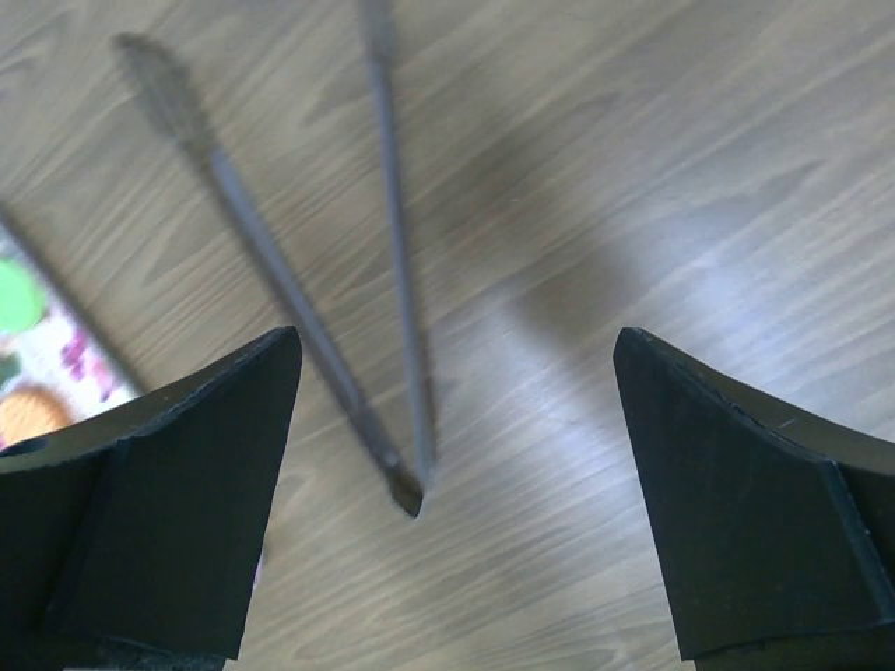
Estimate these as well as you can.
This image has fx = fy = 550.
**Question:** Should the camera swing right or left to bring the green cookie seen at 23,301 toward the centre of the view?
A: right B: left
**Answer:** B

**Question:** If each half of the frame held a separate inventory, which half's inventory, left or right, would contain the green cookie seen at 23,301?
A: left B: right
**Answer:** A

